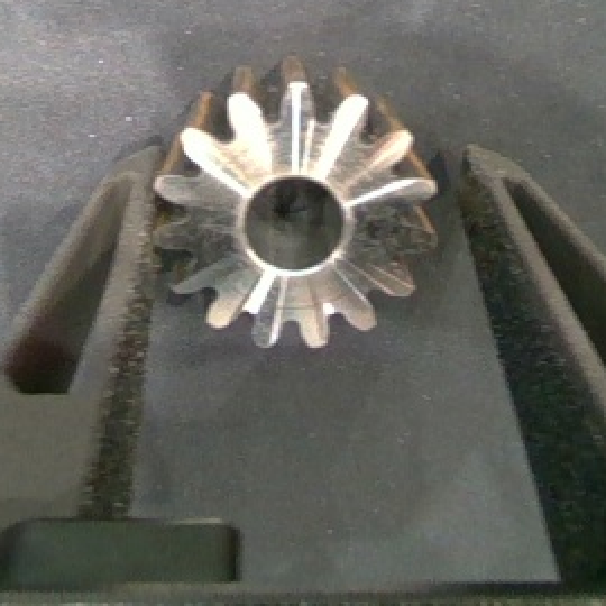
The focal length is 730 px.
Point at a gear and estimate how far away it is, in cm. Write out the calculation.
Position in the image: (295, 223)
Edges: (246, 312), (356, 91)
Size in pixels = √((356 - 246)² + (312 - 91)²) = 247 px
Real size ≈ 3.6 cm
Depth = focal length × real size / size in pixels = 730 × 3.6 / 247 = 10.6 cm
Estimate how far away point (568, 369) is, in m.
0.080
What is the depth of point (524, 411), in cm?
9.3
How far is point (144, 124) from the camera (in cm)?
12.8
